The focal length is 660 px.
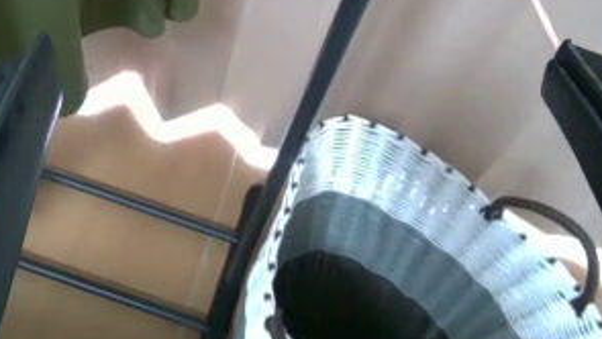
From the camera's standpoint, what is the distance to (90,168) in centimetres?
111.3

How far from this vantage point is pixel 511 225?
792 millimetres

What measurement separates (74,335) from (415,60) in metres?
0.670

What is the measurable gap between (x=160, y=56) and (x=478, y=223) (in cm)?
60.0

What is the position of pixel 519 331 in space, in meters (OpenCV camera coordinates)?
(0.264, 0.194, 0.849)

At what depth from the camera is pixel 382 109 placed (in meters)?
1.158

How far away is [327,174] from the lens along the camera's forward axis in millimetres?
894

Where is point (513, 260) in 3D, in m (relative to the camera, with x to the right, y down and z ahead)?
(0.250, 0.105, 0.816)

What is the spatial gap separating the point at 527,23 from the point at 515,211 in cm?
28.1

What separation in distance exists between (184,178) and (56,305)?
28.6 cm

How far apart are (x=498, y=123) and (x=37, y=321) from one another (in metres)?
0.794

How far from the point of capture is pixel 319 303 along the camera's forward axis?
1039 mm

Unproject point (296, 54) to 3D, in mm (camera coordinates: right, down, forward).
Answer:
(-6, -188, 1074)

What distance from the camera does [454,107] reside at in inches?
43.87

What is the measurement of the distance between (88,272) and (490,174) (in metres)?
0.729

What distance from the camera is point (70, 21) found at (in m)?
0.708

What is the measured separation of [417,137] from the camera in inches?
47.38

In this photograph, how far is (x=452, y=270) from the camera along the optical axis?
91.8 centimetres
